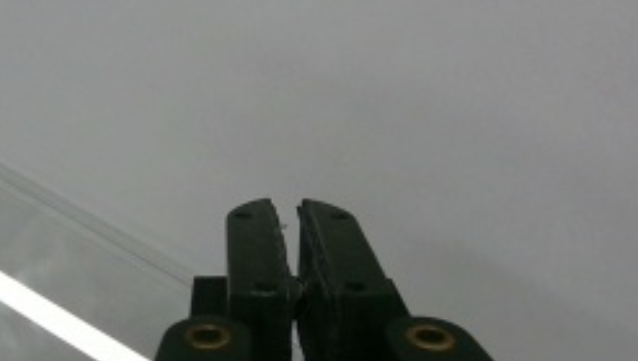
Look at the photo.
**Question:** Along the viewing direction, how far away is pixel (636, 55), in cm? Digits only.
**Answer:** 25.2

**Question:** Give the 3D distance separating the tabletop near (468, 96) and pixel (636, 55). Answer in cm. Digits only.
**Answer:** 7.9

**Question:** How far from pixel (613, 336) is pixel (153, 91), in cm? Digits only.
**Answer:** 17.1

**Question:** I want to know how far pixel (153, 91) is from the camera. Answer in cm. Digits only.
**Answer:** 20.4

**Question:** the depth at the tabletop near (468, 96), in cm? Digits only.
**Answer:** 22.6

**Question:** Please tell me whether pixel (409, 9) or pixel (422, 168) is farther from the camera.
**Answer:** pixel (409, 9)

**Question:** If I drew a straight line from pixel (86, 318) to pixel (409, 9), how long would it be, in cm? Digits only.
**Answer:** 18.0

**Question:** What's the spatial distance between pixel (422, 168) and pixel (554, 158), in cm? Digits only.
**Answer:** 4.9

